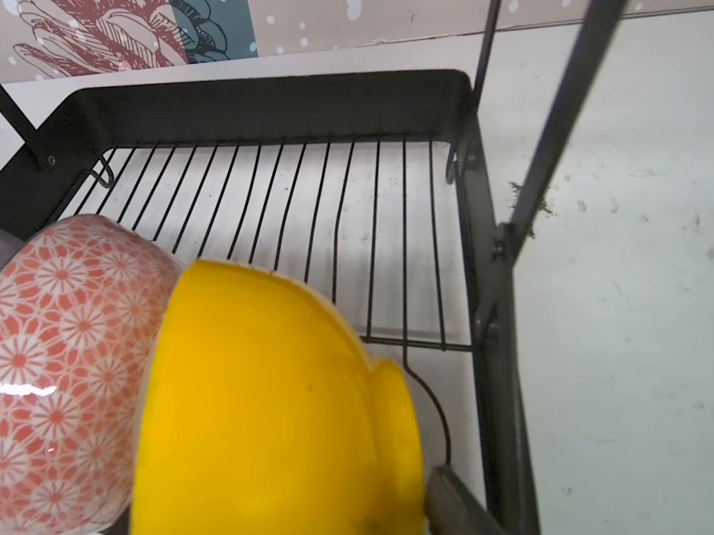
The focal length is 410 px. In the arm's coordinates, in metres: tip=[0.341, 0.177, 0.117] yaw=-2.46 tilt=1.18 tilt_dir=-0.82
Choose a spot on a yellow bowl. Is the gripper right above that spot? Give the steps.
Yellow bowl: at (279, 517)
Going straight down, the gripper lands at: (299, 486)
Error right in the image ≈ 0.001 m
Error up in the image ≈ -0.010 m
Image right, in the arm's axes = (cos(yaw), sin(yaw)) = (cos(-2.46), sin(-2.46)) = (-0.777, -0.630)
Image up, in the arm's axes = (-sin(yaw), cos(yaw)) = (0.630, -0.777)
Move = error right × image right + error up × image up = 0.001 × (-0.777, -0.630) + (-0.010) × (0.630, -0.777) = (-0.007, 0.007) m
Goal = tip + move = (0.341, 0.177) + (-0.007, 0.007) = (0.334, 0.184) m
Distance to move = √((-0.007)² + 0.007²) = 0.010 m
Lined up (within 0.02 m)? 0.010 < 0.02, so yes
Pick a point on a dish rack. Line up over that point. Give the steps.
Dish rack: at (323, 178)
Going straight down, the gripper lands at: (299, 486)
Error right in the image ≈ 0.003 m
Error up in the image ≈ 0.214 m
Image right, in the arm's axes = (cos(yaw), sin(yaw)) = (cos(-2.46), sin(-2.46)) = (-0.777, -0.630)
Image up, in the arm's axes = (-sin(yaw), cos(yaw)) = (0.630, -0.777)
Move = error right × image right + error up × image up = 0.003 × (-0.777, -0.630) + 0.214 × (0.630, -0.777) = (0.132, -0.168) m
Goal = tip + move = (0.341, 0.177) + (0.132, -0.168) = (0.473, 0.009) m
Distance to move = √(0.132² + (-0.168)²) = 0.214 m
Lined up before the move (within 0.02 m)? 0.214 ≥ 0.02, so no
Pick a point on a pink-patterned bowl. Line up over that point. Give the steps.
Pink-patterned bowl: at (49, 364)
Going straight down, the gripper lands at: (299, 486)
Error right in the image ≈ -0.073 m
Error up in the image ≈ 0.032 m
Image right, in the arm's axes = (cos(yaw), sin(yaw)) = (cos(-2.46), sin(-2.46)) = (-0.777, -0.630)
Image up, in the arm's axes = (-sin(yaw), cos(yaw)) = (0.630, -0.777)
Move = error right × image right + error up × image up = -0.073 × (-0.777, -0.630) + 0.032 × (0.630, -0.777) = (0.077, 0.021) m
Goal = tip + move = (0.341, 0.177) + (0.077, 0.021) = (0.418, 0.198) m
Distance to move = √(0.077² + 0.021²) = 0.080 m
Lined up before the move (within 0.02 m)? 0.080 ≥ 0.02, so no
